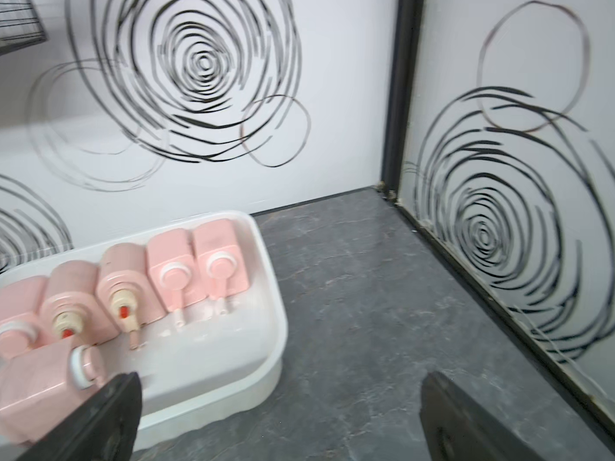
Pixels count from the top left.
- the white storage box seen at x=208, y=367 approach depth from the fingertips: 6.0 inches.
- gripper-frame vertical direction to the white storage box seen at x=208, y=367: Down.
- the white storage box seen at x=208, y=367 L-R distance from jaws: Left: 3.1 inches.
